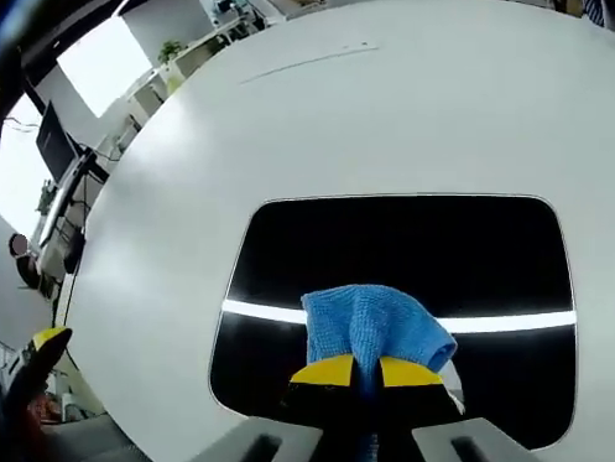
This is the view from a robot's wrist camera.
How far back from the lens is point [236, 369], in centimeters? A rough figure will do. Maybe 15 cm.
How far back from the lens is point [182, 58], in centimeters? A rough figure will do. Maybe 313 cm.
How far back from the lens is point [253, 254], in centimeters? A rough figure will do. Maybe 20 cm.
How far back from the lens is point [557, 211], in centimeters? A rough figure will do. Maybe 12 cm.
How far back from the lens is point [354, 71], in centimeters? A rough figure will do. Maybe 31 cm.
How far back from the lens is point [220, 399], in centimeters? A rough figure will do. Maybe 15 cm.
